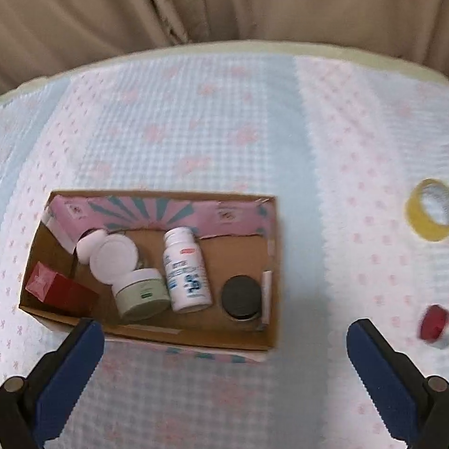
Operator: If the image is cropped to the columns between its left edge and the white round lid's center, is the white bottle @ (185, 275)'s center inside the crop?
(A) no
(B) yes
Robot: A
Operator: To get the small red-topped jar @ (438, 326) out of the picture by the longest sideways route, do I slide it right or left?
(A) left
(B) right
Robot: A
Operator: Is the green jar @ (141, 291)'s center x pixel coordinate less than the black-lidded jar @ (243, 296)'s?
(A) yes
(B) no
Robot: A
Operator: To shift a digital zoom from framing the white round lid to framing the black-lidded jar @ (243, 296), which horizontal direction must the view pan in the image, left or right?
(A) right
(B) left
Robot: A
